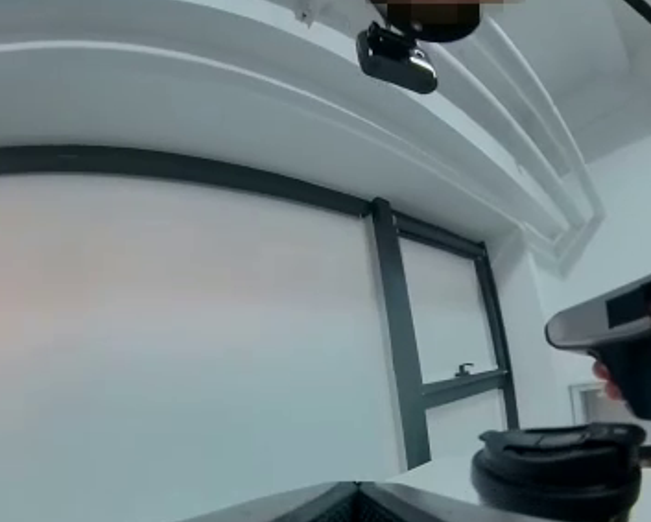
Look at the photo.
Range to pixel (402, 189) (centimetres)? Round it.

135cm

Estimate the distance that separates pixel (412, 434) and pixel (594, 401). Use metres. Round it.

2.08m

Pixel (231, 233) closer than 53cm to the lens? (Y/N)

N

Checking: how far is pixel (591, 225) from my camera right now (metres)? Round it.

1.90m

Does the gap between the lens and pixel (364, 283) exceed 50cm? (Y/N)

Y

